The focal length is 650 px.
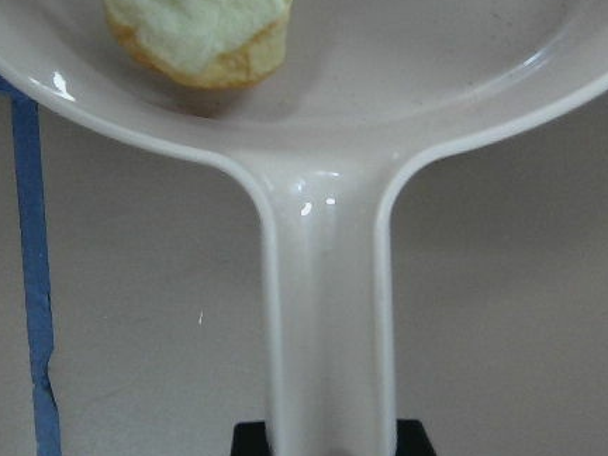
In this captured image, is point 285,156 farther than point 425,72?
No

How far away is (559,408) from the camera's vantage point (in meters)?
0.240

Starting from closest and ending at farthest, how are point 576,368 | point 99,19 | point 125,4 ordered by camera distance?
point 125,4, point 99,19, point 576,368

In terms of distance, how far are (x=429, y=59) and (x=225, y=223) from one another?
0.295ft

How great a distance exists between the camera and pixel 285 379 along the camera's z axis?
0.147 m

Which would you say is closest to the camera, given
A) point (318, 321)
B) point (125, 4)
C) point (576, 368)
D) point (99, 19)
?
point (318, 321)

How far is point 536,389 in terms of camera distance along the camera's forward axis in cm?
24.0

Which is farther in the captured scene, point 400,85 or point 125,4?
point 400,85

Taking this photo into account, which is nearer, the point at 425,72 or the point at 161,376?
the point at 425,72

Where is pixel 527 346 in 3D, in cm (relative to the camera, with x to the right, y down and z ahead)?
(8.0, 4.3, 23.7)

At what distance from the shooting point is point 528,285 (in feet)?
0.766

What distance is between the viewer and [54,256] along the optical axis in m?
0.244

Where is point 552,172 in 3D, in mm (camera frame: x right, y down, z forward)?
(84, -19, 226)

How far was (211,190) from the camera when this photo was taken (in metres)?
0.235

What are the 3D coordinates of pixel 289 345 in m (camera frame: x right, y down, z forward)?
(-0.003, 0.027, 0.148)

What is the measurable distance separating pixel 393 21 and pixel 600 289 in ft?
0.382

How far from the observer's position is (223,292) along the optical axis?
0.793 ft

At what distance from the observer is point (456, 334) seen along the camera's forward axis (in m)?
0.238

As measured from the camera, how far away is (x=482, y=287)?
0.235 m

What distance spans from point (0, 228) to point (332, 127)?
5.24 inches

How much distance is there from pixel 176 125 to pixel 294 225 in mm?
53

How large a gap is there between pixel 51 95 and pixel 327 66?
0.089 metres

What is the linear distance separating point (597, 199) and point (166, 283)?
6.09 inches
